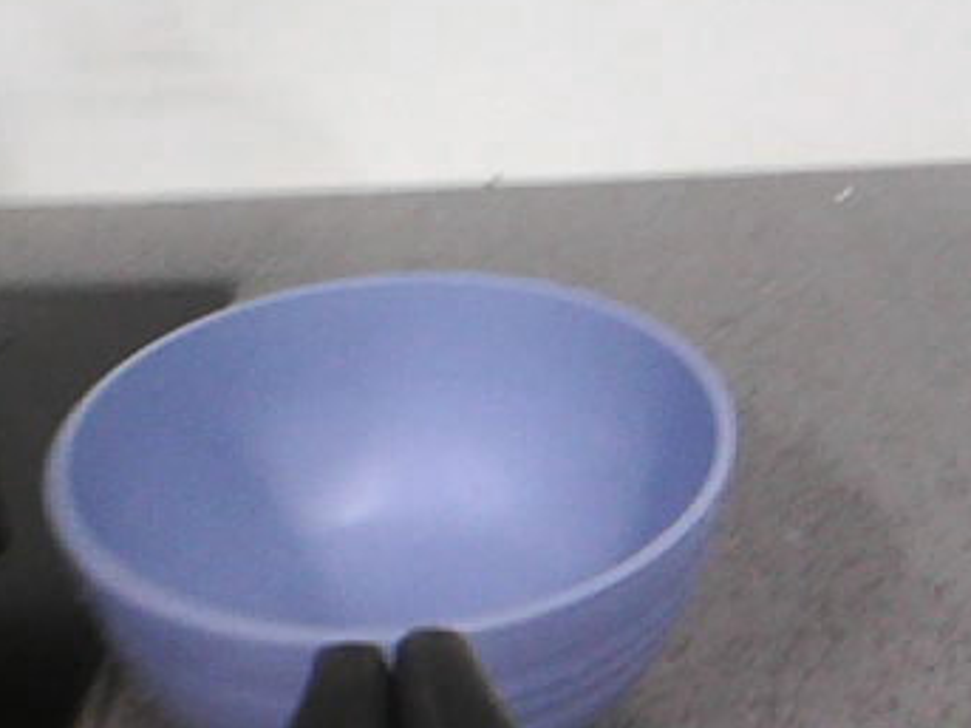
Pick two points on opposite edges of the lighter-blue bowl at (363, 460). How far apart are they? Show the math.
Physical size ≈ 13.4 cm
Edges: (52, 521), (717, 507)
Size in pixels = √((717 − 52)² + (521 − 507)²) = 665 px
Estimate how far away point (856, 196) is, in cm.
57.5
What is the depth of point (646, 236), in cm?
55.5
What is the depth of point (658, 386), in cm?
32.8
